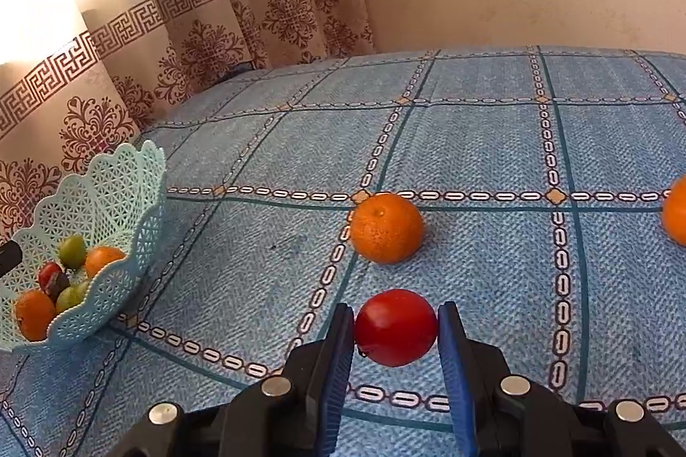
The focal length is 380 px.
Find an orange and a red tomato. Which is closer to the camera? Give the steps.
Orange: pixel (386, 223), depth ~ 19.4 cm
Red tomato: pixel (397, 321), depth ~ 11.4 cm
Depths: 11.4 < 19.4
Closer to the camera: red tomato
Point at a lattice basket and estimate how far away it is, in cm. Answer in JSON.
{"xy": [112, 203], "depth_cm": 29.0}
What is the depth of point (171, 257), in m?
0.25
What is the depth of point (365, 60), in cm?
47.3
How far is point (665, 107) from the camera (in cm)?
26.1
